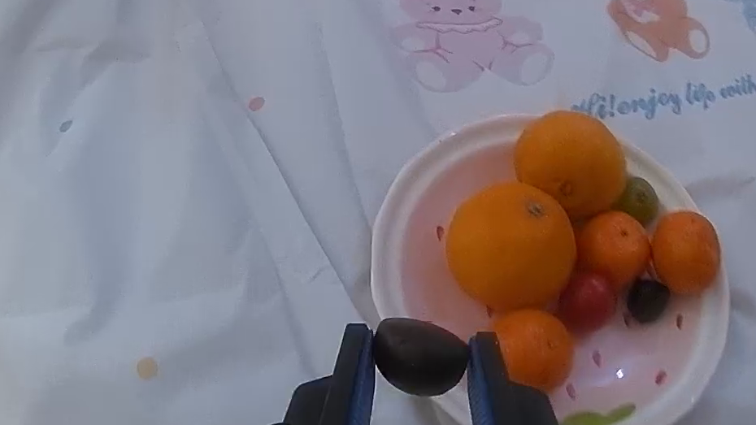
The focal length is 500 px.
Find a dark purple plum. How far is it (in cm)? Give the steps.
Position in the image: (420, 368)
Opposite edges: (410, 394), (426, 321)
Size in pixels = sqrt((426 - 410)**2 + (394 - 321)**2) = 75 px
Physical size ~ 1.8 cm
Depth = focal length * physical size / size in pixels = 500 * 1.8 / 75 = 12.0 cm
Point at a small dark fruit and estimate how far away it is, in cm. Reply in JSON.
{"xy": [648, 301], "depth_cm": 24.5}
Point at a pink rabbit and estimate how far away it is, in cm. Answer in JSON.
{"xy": [465, 23], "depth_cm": 34.7}
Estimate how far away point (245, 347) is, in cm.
21.3
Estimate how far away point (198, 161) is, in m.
0.256
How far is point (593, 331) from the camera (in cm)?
25.3
